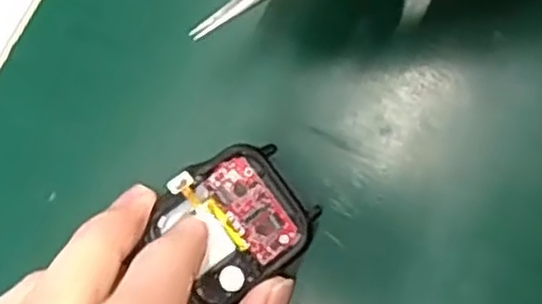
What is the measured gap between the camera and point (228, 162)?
0.216 metres

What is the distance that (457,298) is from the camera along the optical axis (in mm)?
215

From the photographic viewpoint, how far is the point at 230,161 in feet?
0.708

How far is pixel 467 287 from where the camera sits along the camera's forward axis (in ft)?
0.708

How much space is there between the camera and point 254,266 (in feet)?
0.694

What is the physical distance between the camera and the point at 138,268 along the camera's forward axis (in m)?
0.185

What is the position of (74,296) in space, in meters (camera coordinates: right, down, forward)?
(-0.047, 0.034, 0.181)

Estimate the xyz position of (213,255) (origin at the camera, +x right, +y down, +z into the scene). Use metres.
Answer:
(-0.017, 0.030, 0.219)

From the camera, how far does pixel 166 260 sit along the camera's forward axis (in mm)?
187

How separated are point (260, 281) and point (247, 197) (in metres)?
0.024

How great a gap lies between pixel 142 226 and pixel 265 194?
0.036 meters

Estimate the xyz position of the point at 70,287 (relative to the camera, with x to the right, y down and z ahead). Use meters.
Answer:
(-0.048, 0.033, 0.183)

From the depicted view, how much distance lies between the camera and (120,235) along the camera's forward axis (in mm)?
202

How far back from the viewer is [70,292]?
18.2 cm

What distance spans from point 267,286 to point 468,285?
6.0 cm
